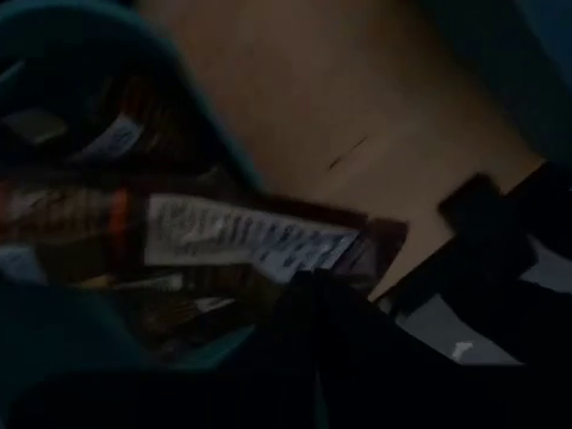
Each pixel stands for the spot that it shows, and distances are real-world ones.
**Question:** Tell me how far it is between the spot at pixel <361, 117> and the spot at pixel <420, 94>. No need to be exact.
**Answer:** About 3cm

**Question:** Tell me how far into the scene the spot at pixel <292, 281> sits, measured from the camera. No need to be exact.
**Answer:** About 10cm

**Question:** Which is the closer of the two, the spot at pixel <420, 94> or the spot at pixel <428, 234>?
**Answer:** The spot at pixel <420, 94>

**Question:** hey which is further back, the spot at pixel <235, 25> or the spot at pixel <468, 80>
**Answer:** The spot at pixel <468, 80>

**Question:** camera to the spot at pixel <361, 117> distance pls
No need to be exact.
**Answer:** About 16cm

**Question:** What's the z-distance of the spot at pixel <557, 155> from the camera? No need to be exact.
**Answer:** About 16cm

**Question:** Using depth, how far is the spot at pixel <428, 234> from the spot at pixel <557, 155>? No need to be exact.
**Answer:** About 6cm

